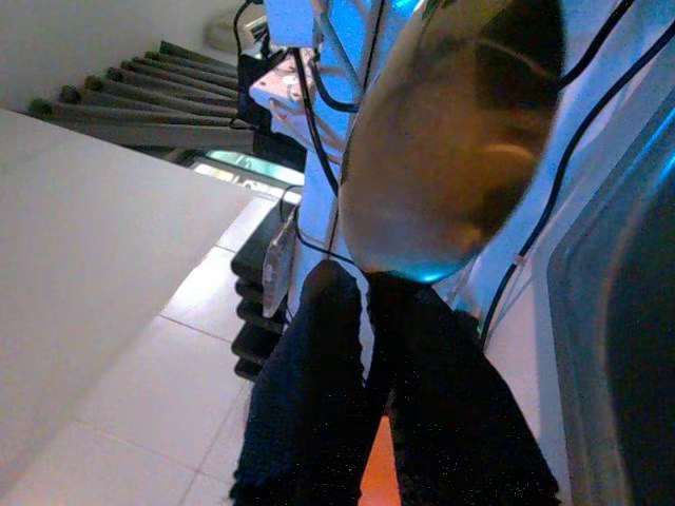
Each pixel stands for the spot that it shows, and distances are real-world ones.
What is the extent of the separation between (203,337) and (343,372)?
1072mm

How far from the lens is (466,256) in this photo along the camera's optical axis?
0.08 meters

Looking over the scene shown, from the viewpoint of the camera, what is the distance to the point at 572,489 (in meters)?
0.23

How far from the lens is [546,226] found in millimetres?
361

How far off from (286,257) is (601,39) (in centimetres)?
34.9

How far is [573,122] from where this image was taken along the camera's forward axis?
0.31 metres

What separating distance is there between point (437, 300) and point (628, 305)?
23.8cm

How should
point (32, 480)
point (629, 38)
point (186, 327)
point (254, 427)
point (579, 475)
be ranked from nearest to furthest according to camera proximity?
point (254, 427) < point (579, 475) < point (629, 38) < point (32, 480) < point (186, 327)

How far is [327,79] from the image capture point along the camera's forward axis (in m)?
0.35

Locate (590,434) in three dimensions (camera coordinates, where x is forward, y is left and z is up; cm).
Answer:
(22.8, -14.2, -10.4)

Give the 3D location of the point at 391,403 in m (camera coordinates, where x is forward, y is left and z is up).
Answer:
(0.073, -0.010, -0.027)

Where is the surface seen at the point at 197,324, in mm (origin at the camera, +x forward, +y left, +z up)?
(1090, 348, -200)

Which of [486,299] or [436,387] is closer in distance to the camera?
[436,387]

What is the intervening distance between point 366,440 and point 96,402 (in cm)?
105.9

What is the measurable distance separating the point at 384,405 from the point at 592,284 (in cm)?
25.9

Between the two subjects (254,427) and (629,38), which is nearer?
(254,427)

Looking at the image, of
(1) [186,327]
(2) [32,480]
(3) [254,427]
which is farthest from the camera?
(1) [186,327]

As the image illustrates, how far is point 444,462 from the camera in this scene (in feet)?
0.20

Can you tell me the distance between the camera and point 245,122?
47.8cm

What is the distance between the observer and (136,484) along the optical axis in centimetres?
83.6

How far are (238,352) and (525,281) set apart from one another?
0.58m

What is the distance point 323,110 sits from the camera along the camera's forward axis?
14.52 inches

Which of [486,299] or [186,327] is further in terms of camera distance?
[186,327]
